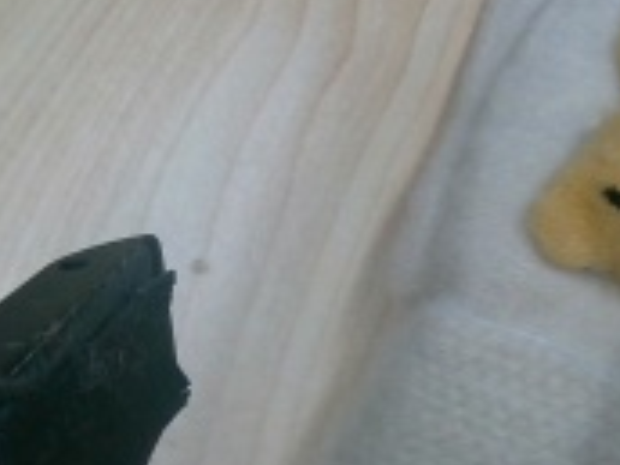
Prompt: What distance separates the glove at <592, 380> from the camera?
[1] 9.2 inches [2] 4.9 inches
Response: [2] 4.9 inches

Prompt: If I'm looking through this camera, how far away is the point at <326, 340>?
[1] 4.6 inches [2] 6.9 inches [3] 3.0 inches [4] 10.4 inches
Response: [2] 6.9 inches

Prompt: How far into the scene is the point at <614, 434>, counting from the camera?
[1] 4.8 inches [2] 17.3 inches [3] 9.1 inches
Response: [1] 4.8 inches

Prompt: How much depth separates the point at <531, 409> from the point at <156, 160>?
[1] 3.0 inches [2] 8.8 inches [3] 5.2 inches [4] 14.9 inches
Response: [1] 3.0 inches

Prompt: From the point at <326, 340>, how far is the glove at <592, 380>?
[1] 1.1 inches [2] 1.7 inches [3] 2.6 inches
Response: [3] 2.6 inches

